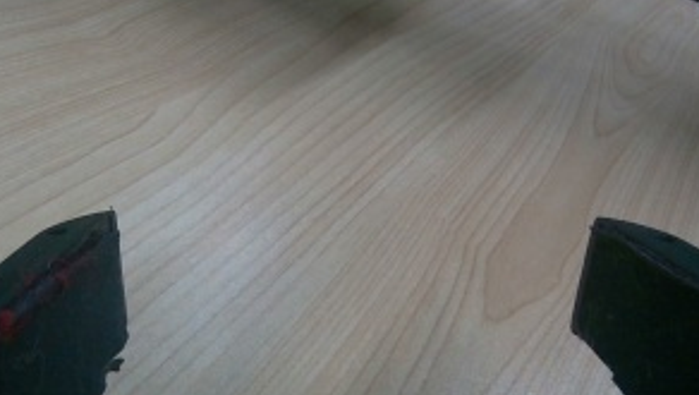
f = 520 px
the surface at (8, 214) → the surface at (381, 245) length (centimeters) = 10.9
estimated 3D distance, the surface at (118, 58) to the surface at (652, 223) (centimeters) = 21.4
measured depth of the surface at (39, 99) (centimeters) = 17.1
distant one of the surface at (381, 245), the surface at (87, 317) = surface at (381, 245)
